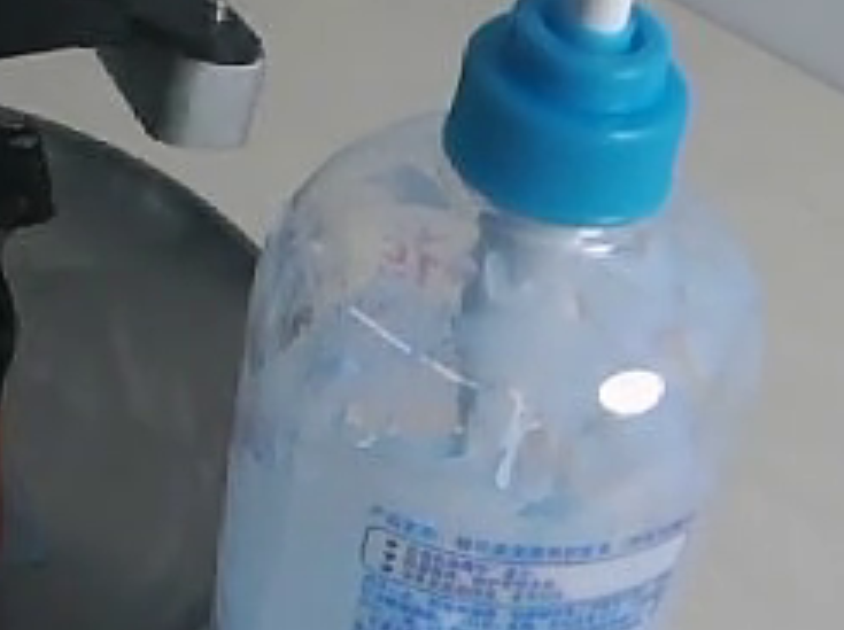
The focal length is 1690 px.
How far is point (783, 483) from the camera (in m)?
0.514
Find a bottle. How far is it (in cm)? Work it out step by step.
Location: (470, 559)
Endpoints: (258, 267), (733, 435)
Size in the image = sqrt((733 - 258)^2 + (435 - 267)^2) = 504 px
Physical size ≈ 8.1 cm
Depth = focal length * physical size / size in the image = 1690 * 8.1 / 504 = 27.2 cm
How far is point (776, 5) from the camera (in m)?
0.690
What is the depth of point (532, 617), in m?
0.273
